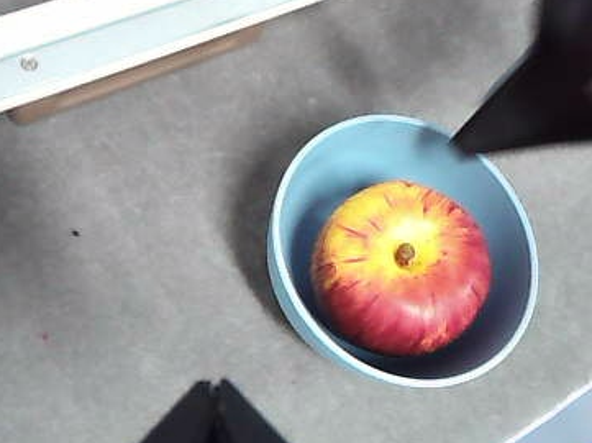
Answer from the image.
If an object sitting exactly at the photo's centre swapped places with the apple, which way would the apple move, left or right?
left
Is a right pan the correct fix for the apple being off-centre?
yes
